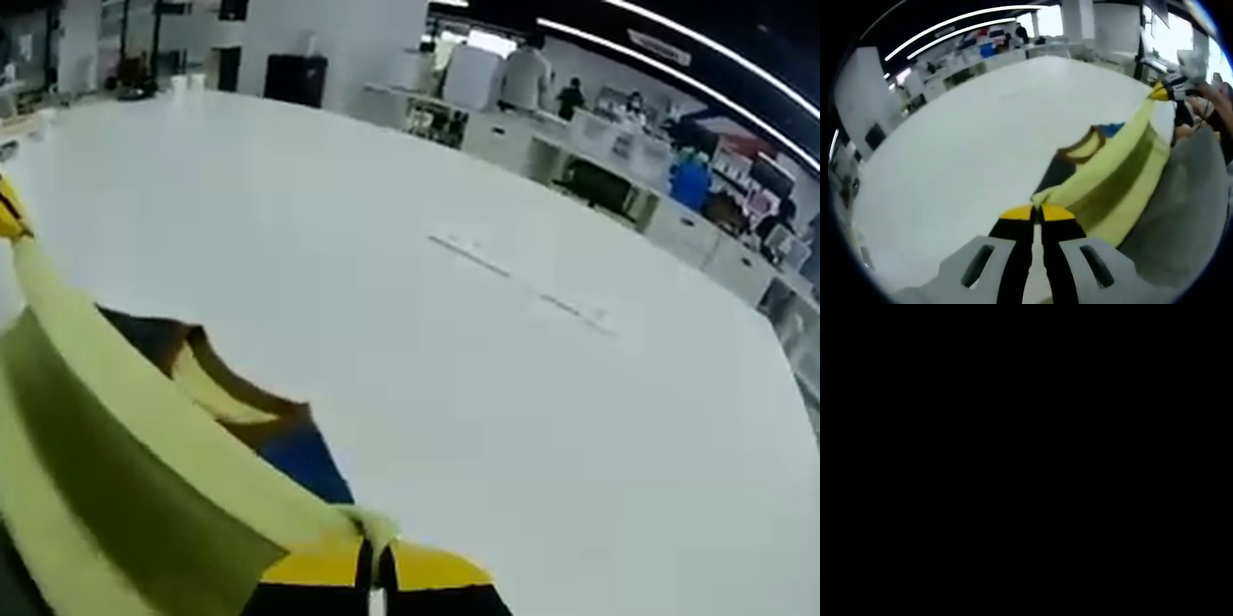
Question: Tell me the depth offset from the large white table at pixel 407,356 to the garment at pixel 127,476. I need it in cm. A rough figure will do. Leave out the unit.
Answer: -18

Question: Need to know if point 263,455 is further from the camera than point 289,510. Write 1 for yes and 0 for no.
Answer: 1

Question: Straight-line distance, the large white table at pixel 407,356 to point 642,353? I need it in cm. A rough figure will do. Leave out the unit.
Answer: 32

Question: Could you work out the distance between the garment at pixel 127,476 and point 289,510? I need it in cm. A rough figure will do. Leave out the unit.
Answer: 14

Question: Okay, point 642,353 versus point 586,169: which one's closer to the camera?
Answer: point 642,353

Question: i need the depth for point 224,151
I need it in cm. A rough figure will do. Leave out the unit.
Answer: 76

